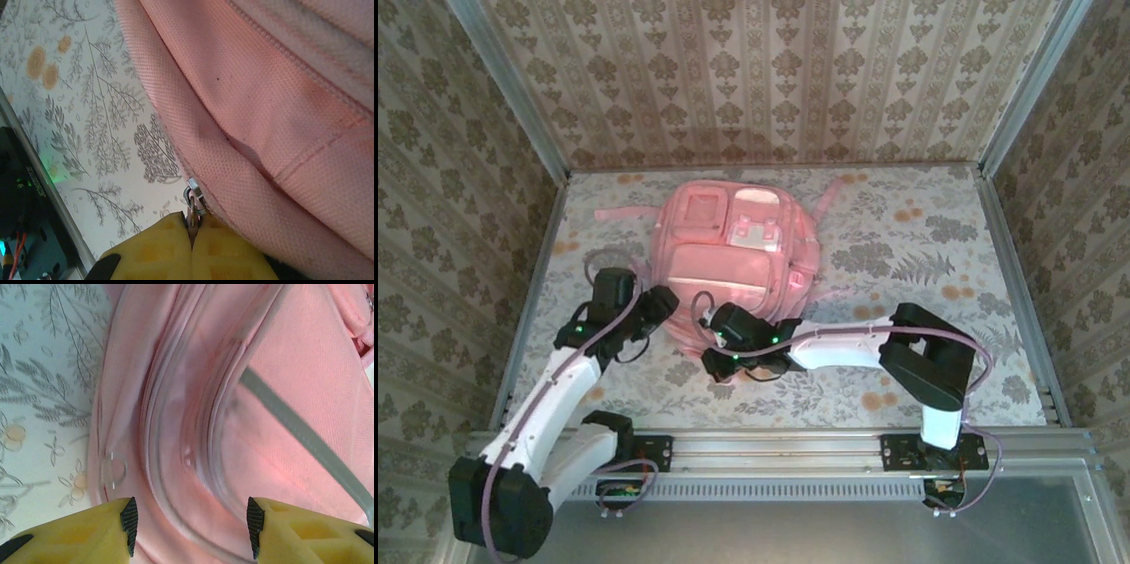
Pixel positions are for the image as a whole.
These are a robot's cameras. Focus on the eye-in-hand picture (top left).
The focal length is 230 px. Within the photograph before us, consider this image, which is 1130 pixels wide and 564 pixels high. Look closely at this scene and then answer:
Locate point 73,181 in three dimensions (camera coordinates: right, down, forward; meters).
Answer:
(-0.108, 0.039, 0.213)

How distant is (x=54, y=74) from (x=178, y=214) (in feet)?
0.776

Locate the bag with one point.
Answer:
(263, 105)

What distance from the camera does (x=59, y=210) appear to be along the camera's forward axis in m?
0.218

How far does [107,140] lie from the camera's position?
0.196 m

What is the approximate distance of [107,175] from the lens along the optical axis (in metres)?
0.192

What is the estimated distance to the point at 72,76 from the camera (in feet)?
0.759

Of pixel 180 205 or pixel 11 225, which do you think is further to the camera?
pixel 11 225

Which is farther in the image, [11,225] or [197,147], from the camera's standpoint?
[11,225]

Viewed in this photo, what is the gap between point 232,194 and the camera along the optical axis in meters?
0.071

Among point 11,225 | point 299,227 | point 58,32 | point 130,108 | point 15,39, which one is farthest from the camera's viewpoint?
point 15,39

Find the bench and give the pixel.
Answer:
(87, 105)

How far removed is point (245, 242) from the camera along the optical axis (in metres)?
0.068

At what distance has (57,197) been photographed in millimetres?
222

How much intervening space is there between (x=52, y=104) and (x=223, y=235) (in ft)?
0.794

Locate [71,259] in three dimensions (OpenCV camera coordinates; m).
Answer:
(-0.102, 0.104, 0.196)

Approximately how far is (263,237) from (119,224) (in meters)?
0.143

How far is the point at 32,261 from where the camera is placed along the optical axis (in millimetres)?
220

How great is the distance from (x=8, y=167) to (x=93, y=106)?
0.138 metres
